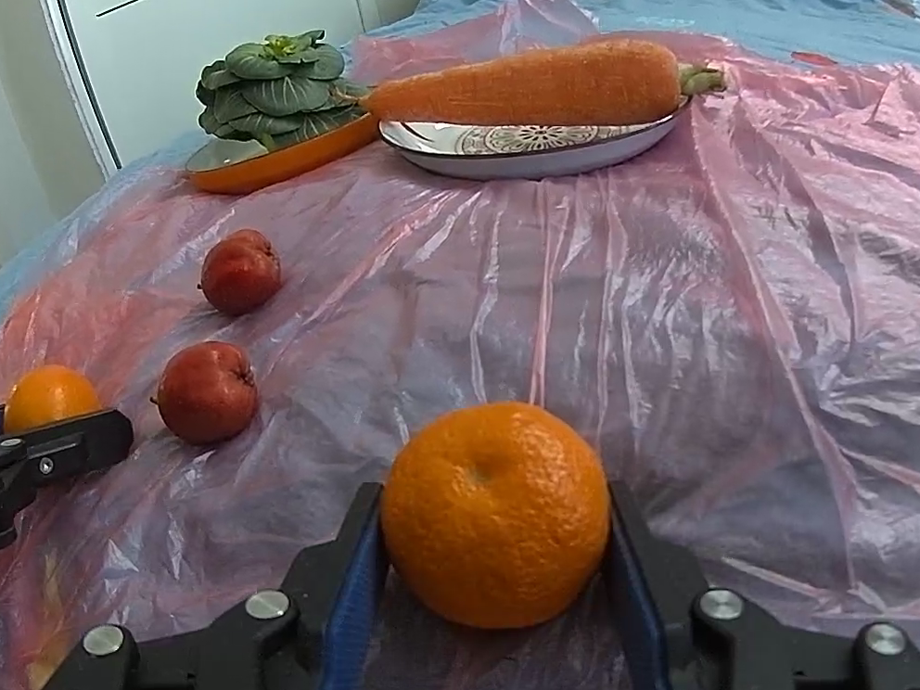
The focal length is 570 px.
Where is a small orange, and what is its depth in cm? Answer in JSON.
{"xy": [496, 510], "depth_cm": 9.3}
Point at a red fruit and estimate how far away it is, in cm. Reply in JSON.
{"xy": [208, 384], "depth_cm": 16.0}
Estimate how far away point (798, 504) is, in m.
0.108
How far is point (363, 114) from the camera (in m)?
0.393
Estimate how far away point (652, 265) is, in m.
0.180
